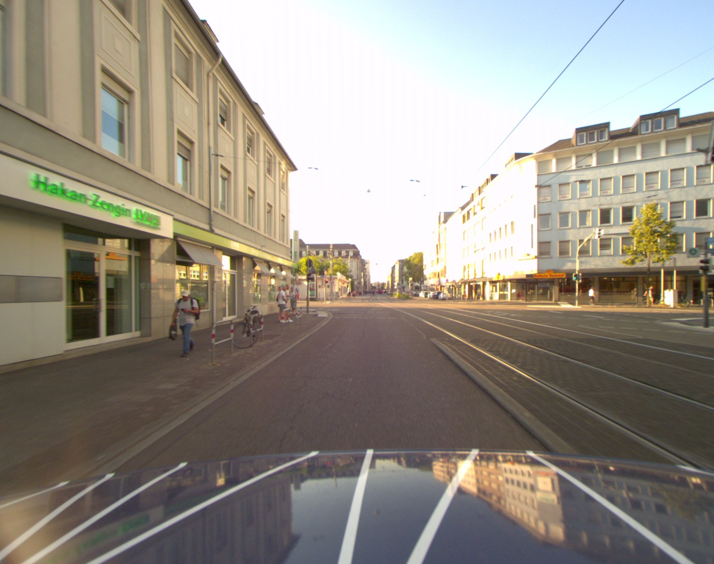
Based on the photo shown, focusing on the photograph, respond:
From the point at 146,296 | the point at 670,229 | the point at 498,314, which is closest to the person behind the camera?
the point at 146,296

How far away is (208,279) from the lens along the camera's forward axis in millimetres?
12612

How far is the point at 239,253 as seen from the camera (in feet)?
47.6

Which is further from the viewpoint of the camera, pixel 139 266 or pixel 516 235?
pixel 516 235

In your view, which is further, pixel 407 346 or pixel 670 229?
pixel 670 229

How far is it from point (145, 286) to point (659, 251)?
36.6 meters

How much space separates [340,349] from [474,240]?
48.4 metres

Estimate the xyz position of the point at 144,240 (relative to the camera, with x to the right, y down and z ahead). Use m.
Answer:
(-5.79, -1.11, 8.85)

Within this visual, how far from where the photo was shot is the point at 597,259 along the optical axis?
31001 millimetres

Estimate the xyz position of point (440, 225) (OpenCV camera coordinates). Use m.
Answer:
(20.81, -13.68, 76.18)

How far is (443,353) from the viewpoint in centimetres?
725

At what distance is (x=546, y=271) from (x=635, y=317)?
17.0m

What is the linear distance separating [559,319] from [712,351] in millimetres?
8098

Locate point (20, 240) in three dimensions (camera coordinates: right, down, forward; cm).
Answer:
(-630, -75, 617)

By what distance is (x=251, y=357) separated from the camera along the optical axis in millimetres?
7884

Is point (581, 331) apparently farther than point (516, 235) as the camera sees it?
No

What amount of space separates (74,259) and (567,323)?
61.3 ft

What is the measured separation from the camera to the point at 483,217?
4761 centimetres

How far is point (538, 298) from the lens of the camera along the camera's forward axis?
3984 centimetres

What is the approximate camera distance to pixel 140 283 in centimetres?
938

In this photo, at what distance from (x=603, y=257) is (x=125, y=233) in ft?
126

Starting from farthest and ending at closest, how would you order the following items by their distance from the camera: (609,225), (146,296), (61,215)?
(609,225), (146,296), (61,215)

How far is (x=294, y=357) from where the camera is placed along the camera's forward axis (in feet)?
25.9
